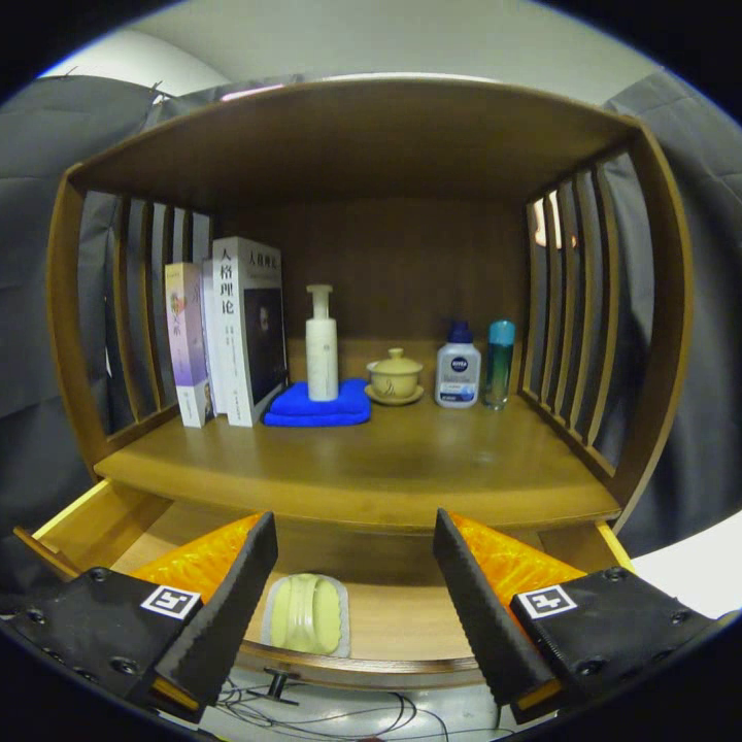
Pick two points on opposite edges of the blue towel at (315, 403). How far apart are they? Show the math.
Real span ~ 12.8 cm
Opposite edges: (270, 407), (369, 400)
Span in pixels = sqrt((369 - 270)**2 + (407 - 400)**2) = 99 px
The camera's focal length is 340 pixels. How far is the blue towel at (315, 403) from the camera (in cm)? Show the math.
Depth = focal length * real span / span in pixels = 340 * 12.8 / 99 = 44.0 cm
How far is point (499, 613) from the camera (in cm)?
6.3
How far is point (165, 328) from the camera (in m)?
0.433
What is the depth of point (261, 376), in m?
0.447
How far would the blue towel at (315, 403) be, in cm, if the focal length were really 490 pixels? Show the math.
Depth = focal length * real span / span in pixels = 490 * 12.8 / 99 = 63.4 cm
